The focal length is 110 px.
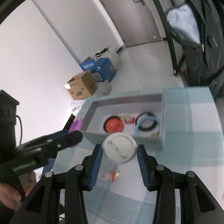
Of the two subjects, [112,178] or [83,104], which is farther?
[83,104]

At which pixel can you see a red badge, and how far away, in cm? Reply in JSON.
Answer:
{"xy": [114, 126], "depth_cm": 25.5}

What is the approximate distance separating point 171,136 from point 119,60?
61.45 inches

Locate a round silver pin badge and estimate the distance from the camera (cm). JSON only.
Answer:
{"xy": [119, 148], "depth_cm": 12.2}

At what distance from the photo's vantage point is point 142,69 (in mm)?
1215

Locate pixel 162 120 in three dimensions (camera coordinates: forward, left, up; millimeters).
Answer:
(162, -84, -13)

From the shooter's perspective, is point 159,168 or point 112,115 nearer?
point 159,168

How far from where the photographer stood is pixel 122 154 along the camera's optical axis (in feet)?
0.39

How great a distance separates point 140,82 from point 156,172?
1093 mm

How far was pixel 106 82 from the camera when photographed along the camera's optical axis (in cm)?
124.7

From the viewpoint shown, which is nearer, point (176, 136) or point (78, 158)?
point (176, 136)

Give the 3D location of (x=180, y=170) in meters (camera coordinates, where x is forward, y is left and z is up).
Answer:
(0.135, -0.118, -0.100)

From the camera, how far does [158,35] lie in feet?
5.36

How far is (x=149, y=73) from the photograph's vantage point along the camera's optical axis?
1.10 m

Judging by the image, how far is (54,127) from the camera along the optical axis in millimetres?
997

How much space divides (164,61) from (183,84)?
54.6cm

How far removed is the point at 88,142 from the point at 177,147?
0.23 meters

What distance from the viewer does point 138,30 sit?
1728mm

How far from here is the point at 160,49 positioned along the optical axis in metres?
1.44

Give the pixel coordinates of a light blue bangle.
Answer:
(145, 120)
